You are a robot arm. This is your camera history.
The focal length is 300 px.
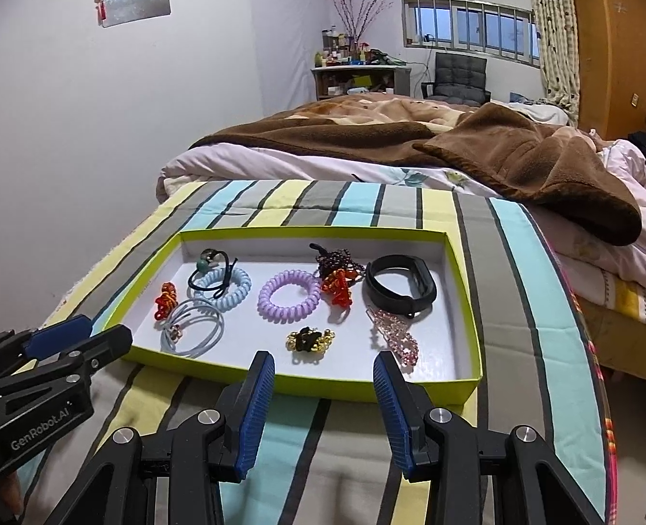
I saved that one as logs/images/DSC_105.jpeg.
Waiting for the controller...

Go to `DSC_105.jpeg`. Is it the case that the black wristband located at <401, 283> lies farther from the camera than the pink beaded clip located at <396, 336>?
Yes
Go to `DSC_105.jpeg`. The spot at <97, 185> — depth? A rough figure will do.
995mm
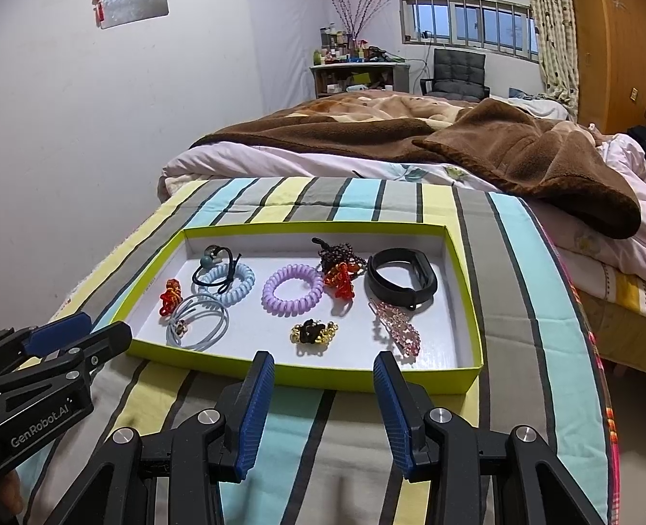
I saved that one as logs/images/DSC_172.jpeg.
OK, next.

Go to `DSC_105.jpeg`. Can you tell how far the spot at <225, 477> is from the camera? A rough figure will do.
59mm
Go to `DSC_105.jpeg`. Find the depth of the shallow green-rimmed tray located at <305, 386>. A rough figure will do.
163mm
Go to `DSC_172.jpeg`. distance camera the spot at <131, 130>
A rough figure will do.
1071mm
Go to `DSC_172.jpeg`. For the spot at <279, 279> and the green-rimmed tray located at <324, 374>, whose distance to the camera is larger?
The spot at <279, 279>
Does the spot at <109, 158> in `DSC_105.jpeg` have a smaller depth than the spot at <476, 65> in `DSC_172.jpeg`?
Yes
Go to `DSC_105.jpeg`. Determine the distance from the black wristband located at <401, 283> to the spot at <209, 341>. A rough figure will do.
168mm
